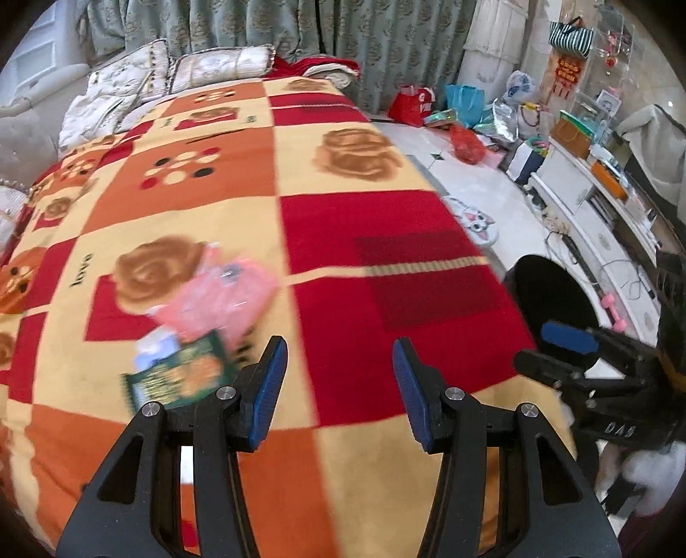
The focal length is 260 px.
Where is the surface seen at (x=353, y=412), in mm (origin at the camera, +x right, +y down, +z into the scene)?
(10, 95, 175)

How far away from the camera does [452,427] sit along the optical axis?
0.066m

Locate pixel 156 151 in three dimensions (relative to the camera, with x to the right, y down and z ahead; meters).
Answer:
(-0.375, -0.265, 0.398)

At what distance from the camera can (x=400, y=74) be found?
165.7 centimetres

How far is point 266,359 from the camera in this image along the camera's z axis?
101 mm

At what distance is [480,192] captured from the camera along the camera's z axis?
4.363ft

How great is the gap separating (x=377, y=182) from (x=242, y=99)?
55.4 cm

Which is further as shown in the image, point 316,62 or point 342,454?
point 316,62

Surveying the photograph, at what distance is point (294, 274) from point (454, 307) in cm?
15.8

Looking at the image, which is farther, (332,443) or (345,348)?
(345,348)

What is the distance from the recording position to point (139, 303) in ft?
0.691

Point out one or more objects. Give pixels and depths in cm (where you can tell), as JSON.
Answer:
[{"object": "small pale blue-white packet", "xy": [156, 345], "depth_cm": 17.2}, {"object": "pink plastic wrapper", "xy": [222, 296], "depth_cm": 19.2}, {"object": "white low cabinet", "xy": [599, 214]}, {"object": "green snack packet", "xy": [180, 373], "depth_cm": 15.1}]

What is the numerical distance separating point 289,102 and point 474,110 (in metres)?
1.805

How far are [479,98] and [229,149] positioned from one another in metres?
2.097

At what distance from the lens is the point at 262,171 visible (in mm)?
350

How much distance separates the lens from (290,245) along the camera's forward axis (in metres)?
0.268

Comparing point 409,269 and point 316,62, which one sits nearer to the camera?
point 409,269

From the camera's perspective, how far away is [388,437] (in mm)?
166
